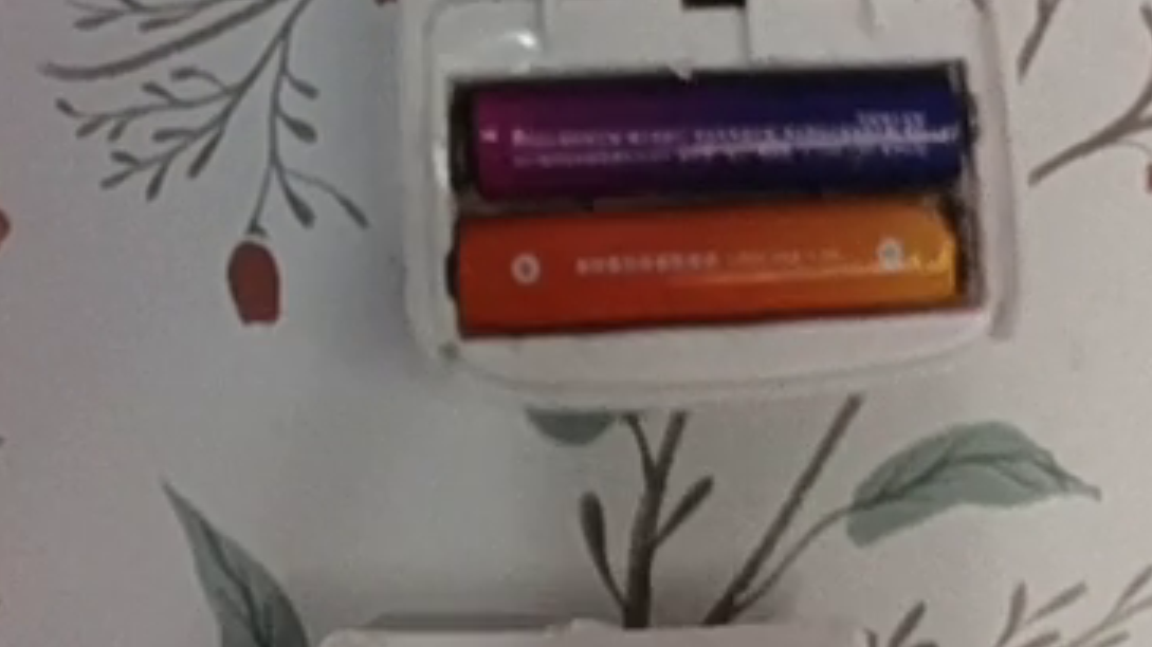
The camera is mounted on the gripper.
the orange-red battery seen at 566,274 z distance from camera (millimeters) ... 89
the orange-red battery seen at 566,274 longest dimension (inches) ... 1.7
